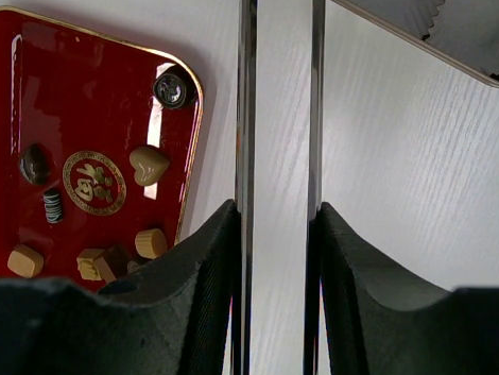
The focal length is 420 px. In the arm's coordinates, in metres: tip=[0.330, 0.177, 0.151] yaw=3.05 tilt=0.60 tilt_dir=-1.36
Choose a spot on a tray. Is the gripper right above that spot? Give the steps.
Tray: at (65, 87)
Spot straight below the gripper: (321, 128)
Offset right in the picture ≈ -0.187 m
Offset up in the picture ≈ 0.021 m
Picture right, in the arm's axes = (cos(yaw), sin(yaw)) = (cos(3.05), sin(3.05)) = (-0.996, 0.091)
Picture up, in the arm's axes = (-sin(yaw), cos(yaw)) = (-0.091, -0.996)
Move = offset right * picture right + offset up * picture up = -0.187 * (-0.996, 0.091) + 0.021 * (-0.091, -0.996) = (0.184, -0.038) m
Goal = tip + move = (0.330, 0.177) + (0.184, -0.038) = (0.514, 0.139) m
Length of the move = sqrt(0.184^2 + (-0.038)^2) = 0.188 m
Lined up (within 0.02 m)? 0.188 >= 0.02, so no
